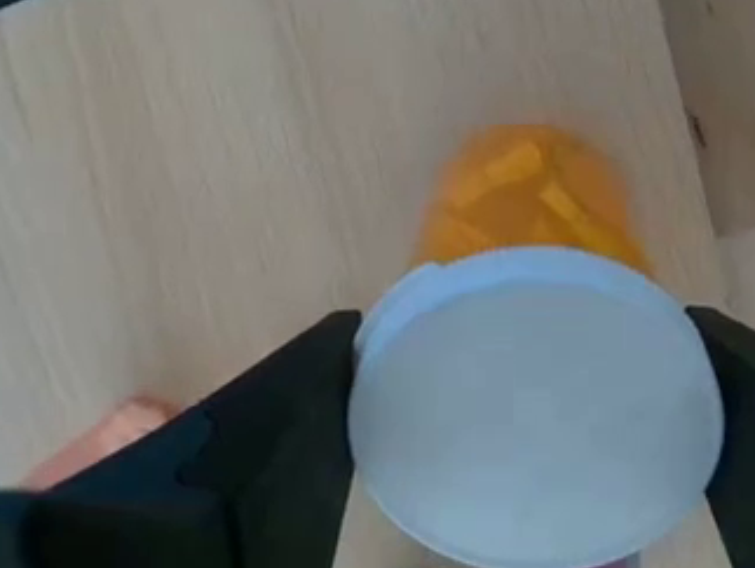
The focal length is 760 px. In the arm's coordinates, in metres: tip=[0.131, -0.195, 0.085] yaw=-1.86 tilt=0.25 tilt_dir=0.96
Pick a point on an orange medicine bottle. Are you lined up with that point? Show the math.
Orange medicine bottle: pixel (538, 374)
Where the gripper would land: (518, 341)
Gap right in the picture: about 0.006 m
Gap up in the picture: about 0.007 m (measured parallel to the ground, though from here the point appears below the landing spot)
Picture right, in the arm's axes = (cos(yaw), sin(yaw)) = (cos(-1.86), sin(-1.86)) = (-0.285, -0.958)
Picture up, in the arm's axes = (-sin(yaw), cos(yaw)) = (0.958, -0.285)
Move = gap right * picture right + gap up * picture up = 0.006 * (-0.285, -0.958) + 0.007 * (0.958, -0.285) = (0.005, -0.008) m
Goal = tip + move = (0.131, -0.195) + (0.005, -0.008) = (0.136, -0.203) m
Length of the move = sqrt(0.005^2 + (-0.008)^2) = 0.009 m
Lined up (within 0.02 m)? 0.009 < 0.02, so yes
